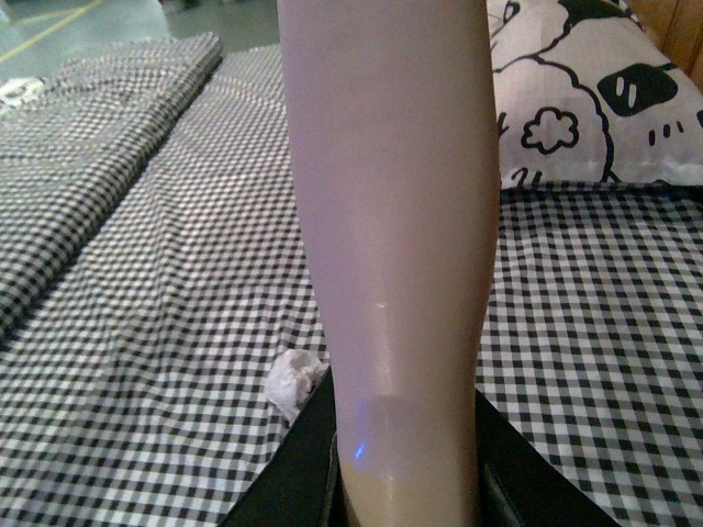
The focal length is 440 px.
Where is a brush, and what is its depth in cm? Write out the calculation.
Location: (385, 220)
Edges: (310, 268), (494, 253)
Size in pixels = √((494 - 310)² + (268 - 253)²) = 185 px
Physical size ≈ 3.3 cm
Depth = focal length × physical size / size in pixels = 440 × 3.3 / 185 = 7.8 cm
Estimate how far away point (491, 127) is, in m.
0.07
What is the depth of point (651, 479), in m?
0.38
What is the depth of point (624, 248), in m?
0.56
